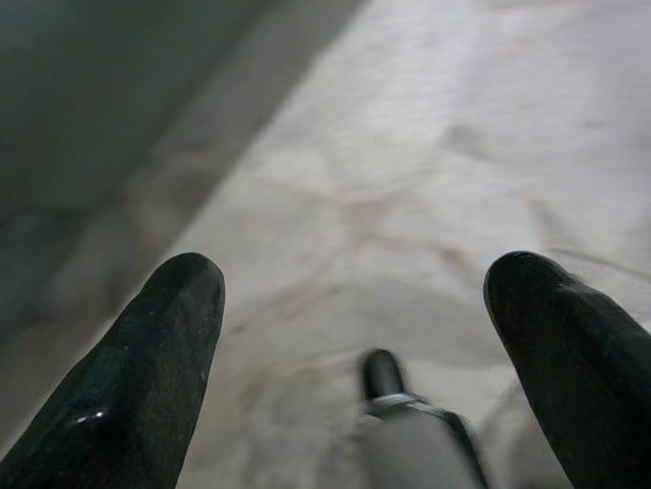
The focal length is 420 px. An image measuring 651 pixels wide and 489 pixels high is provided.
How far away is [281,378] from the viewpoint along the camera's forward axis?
653 millimetres

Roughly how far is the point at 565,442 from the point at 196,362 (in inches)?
2.76

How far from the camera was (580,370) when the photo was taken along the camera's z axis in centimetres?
6.8

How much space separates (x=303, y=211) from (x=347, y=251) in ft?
0.316

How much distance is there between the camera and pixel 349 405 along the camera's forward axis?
2.097ft

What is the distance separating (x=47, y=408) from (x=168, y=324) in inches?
0.82

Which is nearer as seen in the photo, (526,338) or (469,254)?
(526,338)

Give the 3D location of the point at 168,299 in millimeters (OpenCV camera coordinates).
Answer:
(-30, 10, 77)

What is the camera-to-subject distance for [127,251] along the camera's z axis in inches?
32.82

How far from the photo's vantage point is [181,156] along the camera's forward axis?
2.675 ft

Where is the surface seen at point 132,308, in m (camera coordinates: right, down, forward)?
(-0.035, 0.012, 0.075)

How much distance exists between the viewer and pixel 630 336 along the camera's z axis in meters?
0.064

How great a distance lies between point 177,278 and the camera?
85mm

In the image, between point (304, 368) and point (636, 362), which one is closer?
point (636, 362)

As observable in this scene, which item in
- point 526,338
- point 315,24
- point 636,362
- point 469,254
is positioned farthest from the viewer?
point 315,24

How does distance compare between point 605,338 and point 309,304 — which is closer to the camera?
point 605,338

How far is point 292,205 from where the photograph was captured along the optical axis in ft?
2.225

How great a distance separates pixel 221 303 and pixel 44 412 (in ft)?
0.143

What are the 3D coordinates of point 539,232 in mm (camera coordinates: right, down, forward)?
(322, -16, 629)

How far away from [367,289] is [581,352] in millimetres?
579

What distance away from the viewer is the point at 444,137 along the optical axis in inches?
25.27

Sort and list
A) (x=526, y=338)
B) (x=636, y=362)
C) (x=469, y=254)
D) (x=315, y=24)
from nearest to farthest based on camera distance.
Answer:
(x=636, y=362), (x=526, y=338), (x=469, y=254), (x=315, y=24)

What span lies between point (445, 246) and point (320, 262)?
192 millimetres
